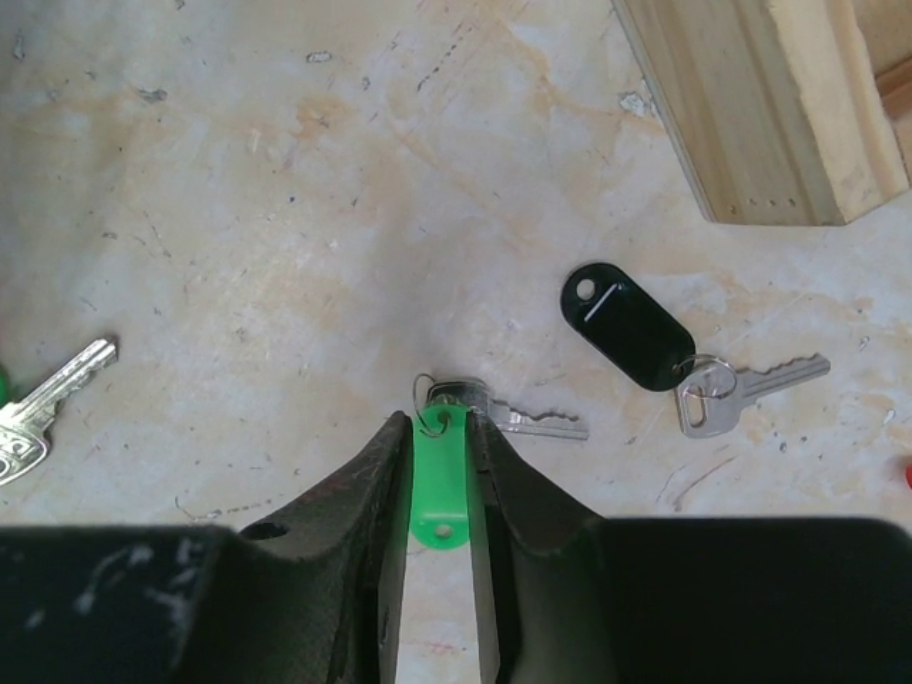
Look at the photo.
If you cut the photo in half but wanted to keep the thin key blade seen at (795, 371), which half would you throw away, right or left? Left
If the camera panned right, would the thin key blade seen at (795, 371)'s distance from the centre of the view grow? No
